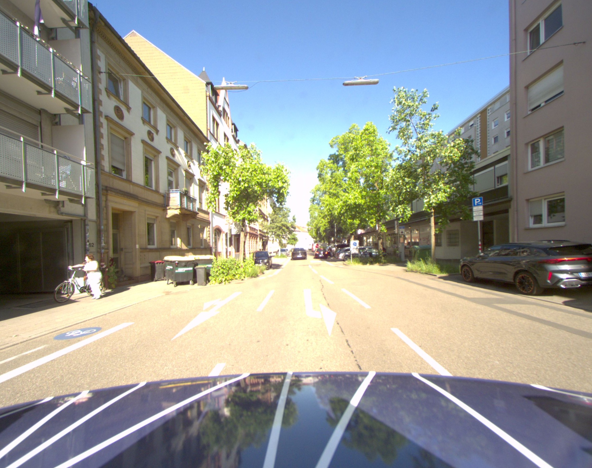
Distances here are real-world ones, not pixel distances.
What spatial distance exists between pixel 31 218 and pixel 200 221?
12083mm

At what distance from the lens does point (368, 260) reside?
2127cm

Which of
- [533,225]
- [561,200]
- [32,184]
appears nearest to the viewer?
[32,184]

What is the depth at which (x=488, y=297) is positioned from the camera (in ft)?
25.5

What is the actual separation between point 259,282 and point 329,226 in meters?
38.3

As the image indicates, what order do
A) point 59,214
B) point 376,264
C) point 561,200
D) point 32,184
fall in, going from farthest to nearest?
point 376,264 → point 561,200 → point 59,214 → point 32,184

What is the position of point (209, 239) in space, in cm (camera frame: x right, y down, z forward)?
(-761, 54, 2120)

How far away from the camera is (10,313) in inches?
256

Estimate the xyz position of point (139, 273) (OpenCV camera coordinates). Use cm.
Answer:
(-775, 198, 1176)

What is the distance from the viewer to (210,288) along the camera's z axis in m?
11.2

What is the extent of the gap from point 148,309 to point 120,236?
618 centimetres

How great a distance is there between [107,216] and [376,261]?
1842cm

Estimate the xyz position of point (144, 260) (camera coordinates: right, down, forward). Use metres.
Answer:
(-7.83, 1.41, 12.32)

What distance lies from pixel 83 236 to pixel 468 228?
86.9ft

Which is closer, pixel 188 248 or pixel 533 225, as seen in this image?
pixel 533 225

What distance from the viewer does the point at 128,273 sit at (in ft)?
37.8

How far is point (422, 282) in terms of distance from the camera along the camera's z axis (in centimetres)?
1114

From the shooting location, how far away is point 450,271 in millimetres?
13147

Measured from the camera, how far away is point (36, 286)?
870cm

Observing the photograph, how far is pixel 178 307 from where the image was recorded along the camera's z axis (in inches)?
294

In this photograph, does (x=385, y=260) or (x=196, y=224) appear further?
(x=385, y=260)

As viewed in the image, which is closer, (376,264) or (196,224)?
(196,224)

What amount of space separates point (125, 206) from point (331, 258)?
80.9 feet
